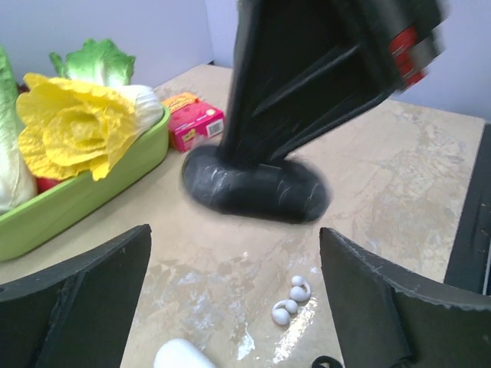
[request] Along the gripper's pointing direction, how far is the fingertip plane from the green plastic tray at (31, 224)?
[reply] 129 mm
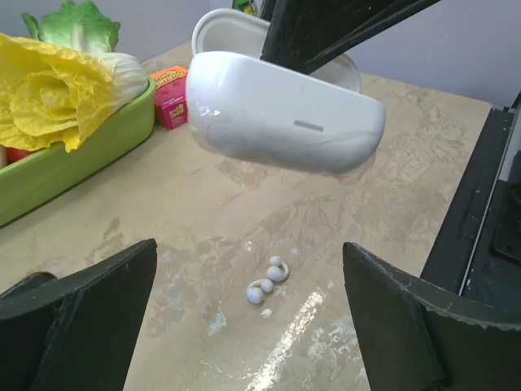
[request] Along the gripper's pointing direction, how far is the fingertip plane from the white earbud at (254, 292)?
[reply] 55 mm
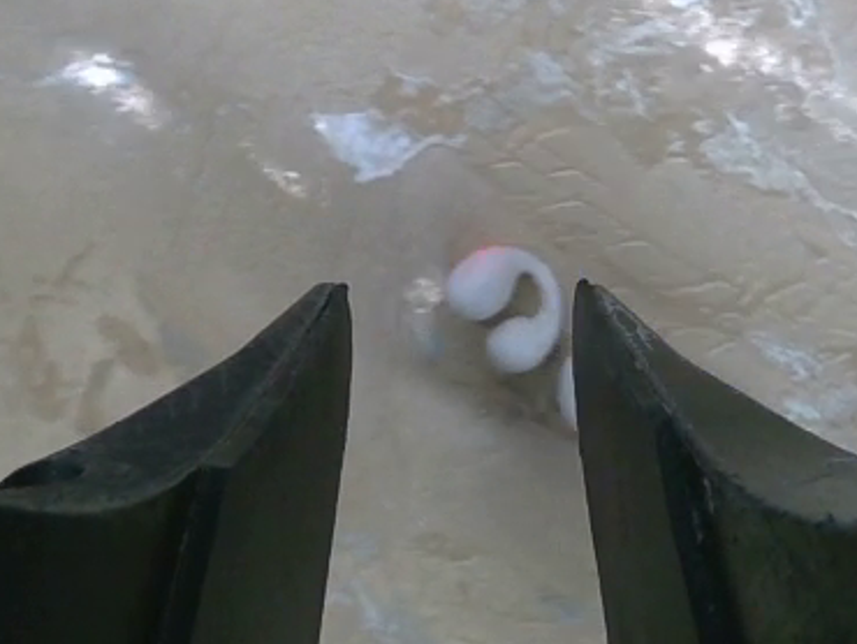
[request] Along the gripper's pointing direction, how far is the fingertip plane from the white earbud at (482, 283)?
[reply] 31 mm
